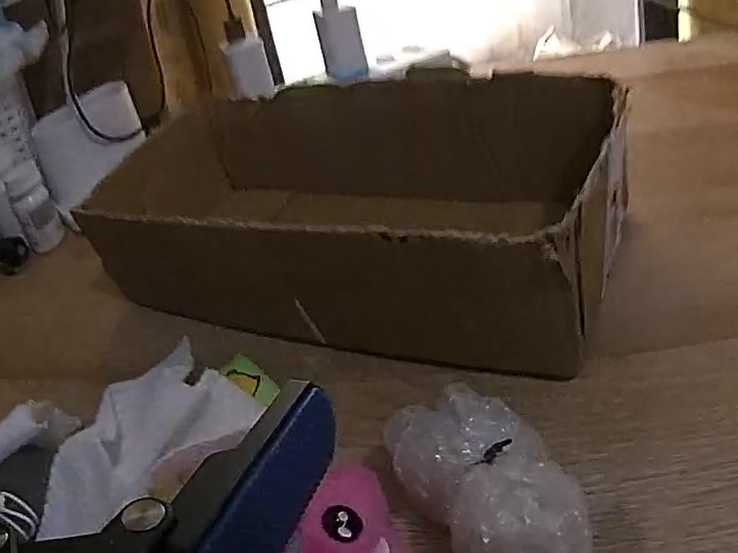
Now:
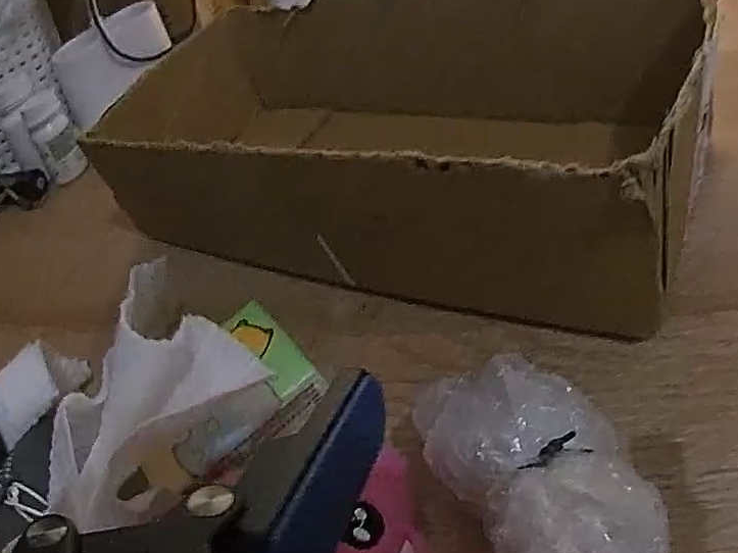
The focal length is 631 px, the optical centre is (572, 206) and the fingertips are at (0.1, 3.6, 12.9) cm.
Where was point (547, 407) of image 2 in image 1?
[489, 421]
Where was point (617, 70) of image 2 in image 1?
[541, 156]
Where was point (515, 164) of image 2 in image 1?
[458, 236]
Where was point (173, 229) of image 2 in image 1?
[158, 295]
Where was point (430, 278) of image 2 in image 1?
[390, 332]
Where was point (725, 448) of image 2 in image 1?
[640, 460]
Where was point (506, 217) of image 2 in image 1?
[452, 278]
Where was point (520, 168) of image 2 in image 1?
[462, 239]
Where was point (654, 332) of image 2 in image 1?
[577, 372]
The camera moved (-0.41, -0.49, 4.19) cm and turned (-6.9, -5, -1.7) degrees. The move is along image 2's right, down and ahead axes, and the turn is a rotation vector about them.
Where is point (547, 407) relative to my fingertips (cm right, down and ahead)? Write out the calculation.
Match in image 1: (489, 421)
Lens distortion: too large to triangulate
Estimated depth ~ 13.1 cm
Right of the camera = (x - centre x) * depth / focal length = (547 - 572) * 13.1 / 631 = -0.5 cm
Down from the camera = (y - centre y) * depth / focal length = (407 - 206) * 13.1 / 631 = 4.2 cm
Offset = (right, down, depth) - fingertips = (-0.5, 4.2, 13.1) - (0.1, 3.6, 12.9) = (-0.6, 0.6, 0.2) cm
Between the fingers? yes
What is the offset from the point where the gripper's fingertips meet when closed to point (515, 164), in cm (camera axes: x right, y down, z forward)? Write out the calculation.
Match in image 1: (458, 236)
Lens distortion: small
Corrected for the turn = (458, 236) rotated by (6.9, 5, 1.7) degrees = (514, 157)
Shift in y = 157 - 164 = -7 px, too small to triangulate
Estimated depth ~ 14.5 cm
Right of the camera = (x - centre x) * depth / focal length = (515 - 572) * 14.5 / 631 = -1.3 cm
Down from the camera = (y - centre y) * depth / focal length = (164 - 206) * 14.5 / 631 = -1.0 cm
Offset = (right, down, depth) - fingertips = (-1.3, -1.0, 14.5) - (0.1, 3.6, 12.9) = (-1.4, -4.6, 1.6) cm
Between the fingers? no
